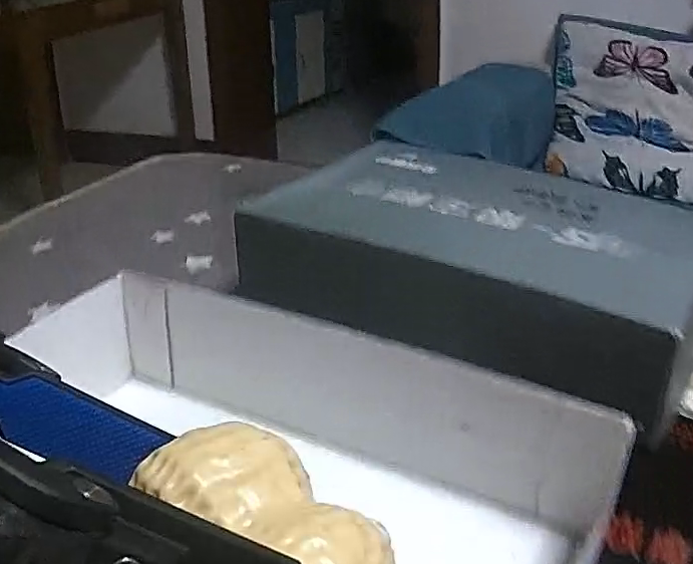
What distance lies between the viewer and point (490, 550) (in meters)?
0.30

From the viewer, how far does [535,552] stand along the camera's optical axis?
30.4cm

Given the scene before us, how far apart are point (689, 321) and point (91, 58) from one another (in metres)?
2.93

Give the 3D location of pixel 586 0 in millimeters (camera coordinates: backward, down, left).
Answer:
(-1976, -823, -689)

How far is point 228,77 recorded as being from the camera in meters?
2.66

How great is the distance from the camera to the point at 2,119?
3.26 m

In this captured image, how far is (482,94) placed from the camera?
1.62 meters

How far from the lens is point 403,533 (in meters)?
0.32

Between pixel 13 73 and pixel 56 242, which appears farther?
pixel 13 73

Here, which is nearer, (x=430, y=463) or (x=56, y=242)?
(x=430, y=463)

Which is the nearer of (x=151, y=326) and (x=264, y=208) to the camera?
(x=151, y=326)

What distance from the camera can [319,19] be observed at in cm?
362.8

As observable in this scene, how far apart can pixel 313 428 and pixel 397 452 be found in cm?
4.8

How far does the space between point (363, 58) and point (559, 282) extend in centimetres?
398.0

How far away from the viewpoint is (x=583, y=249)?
425 mm

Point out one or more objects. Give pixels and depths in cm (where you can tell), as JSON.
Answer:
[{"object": "peanut", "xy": [287, 541]}, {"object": "white box", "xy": [385, 408], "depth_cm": 34.6}]

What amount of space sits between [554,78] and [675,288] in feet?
5.47

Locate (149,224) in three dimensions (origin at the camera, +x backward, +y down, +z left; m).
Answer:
(-0.644, -0.053, 0.171)
